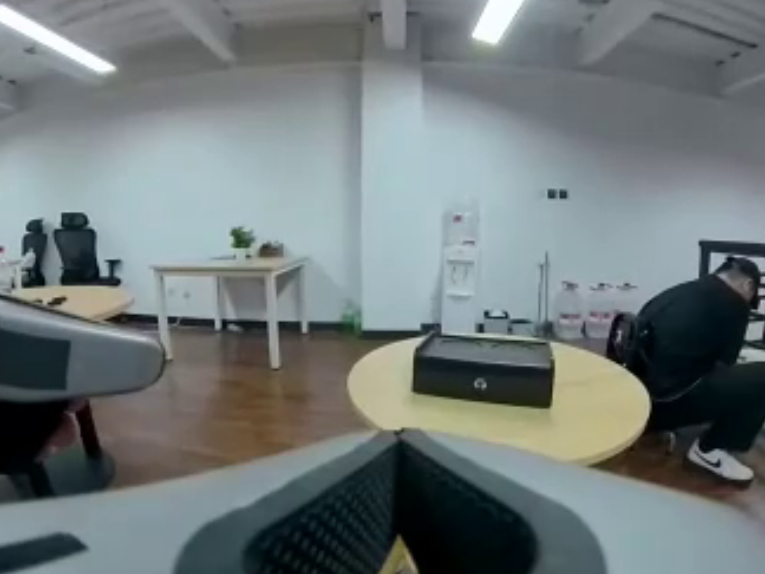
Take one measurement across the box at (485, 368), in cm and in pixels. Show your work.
Actual span: about 23.8 cm
Endpoints: (413, 361), (554, 376)
Apparent span = sqrt((554 - 413)^2 + (376 - 361)^2) = 142 px
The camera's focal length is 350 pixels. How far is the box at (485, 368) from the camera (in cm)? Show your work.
Depth = focal length * actual span / apparent span = 350 * 23.8 / 142 = 58.7 cm
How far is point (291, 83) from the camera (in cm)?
315.2
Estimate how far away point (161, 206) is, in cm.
332.6
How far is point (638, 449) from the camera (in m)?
1.433
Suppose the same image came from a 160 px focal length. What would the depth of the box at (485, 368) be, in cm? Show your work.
Depth = focal length * actual span / apparent span = 160 * 23.8 / 142 = 26.8 cm
